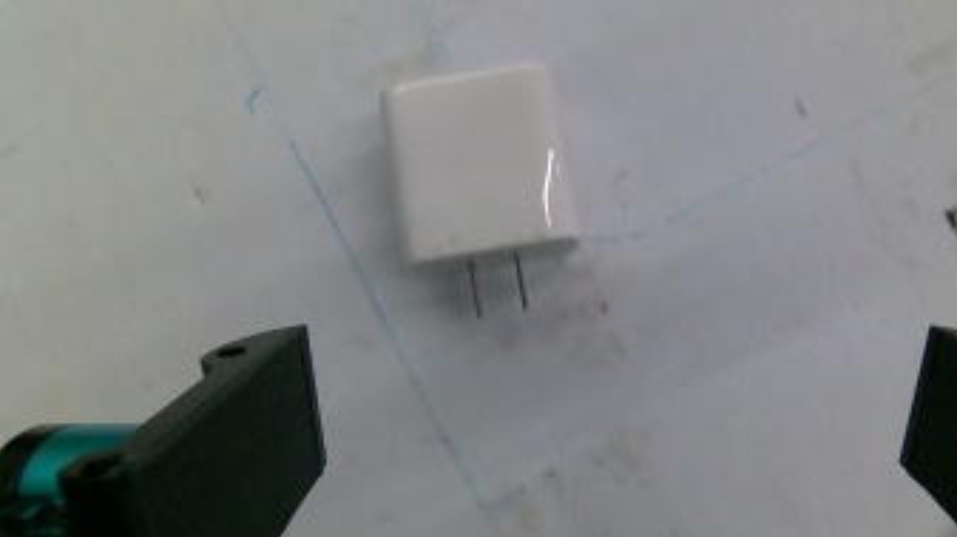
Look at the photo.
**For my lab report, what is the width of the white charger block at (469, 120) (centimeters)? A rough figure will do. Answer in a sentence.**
The true width of the white charger block at (469, 120) is 4cm.

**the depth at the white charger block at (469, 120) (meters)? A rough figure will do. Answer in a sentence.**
The white charger block at (469, 120) lies at roughly 0.16m from the camera.

